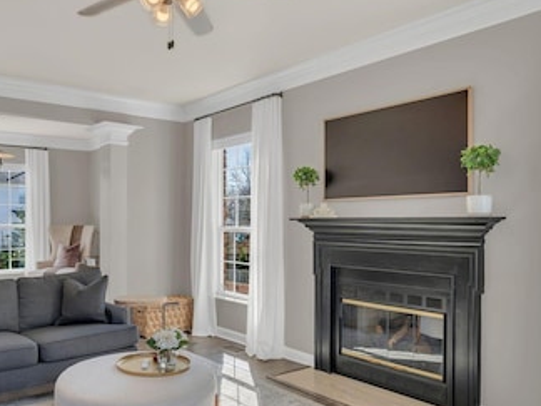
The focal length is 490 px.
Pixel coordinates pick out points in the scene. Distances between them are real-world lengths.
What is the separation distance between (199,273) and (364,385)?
92.8 inches

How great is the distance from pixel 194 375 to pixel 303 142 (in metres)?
2.55

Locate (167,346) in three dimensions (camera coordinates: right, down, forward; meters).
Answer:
(-0.61, 0.85, 2.83)

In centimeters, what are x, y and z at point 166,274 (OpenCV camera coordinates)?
(-130, 89, 592)

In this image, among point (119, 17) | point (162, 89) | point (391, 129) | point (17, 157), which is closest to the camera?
point (119, 17)

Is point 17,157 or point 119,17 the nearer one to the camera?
point 119,17

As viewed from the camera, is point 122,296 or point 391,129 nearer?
point 391,129

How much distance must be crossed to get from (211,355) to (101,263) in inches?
64.6

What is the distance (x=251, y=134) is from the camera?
17.0 ft

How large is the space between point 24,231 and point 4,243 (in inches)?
13.5

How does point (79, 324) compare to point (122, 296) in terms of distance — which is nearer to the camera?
point (79, 324)

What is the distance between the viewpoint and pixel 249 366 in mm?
4541

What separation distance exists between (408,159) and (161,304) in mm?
2993

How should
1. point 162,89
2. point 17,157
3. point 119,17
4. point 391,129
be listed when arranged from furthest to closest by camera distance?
point 17,157
point 162,89
point 391,129
point 119,17

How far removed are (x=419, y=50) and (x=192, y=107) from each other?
289 centimetres

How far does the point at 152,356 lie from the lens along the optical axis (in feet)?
9.85

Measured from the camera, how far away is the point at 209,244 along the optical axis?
565 centimetres

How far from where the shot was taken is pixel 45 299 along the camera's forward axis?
12.9ft

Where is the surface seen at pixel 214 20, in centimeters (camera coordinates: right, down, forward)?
(-40, -126, 347)

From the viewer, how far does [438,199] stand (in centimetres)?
372

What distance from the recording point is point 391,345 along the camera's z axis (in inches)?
158

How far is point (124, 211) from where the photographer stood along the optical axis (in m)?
5.48

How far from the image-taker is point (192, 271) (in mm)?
5771
